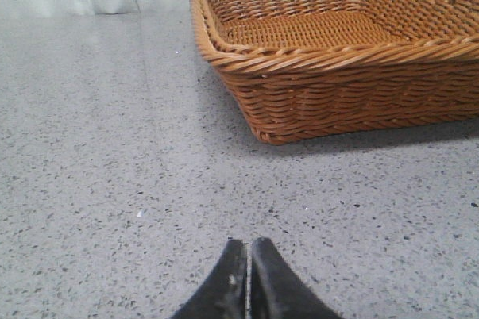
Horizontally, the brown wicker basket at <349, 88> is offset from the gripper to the right.
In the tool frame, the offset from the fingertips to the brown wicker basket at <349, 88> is 60 mm to the right, 40 mm up and 124 mm forward.
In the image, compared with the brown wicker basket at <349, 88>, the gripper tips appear lower.
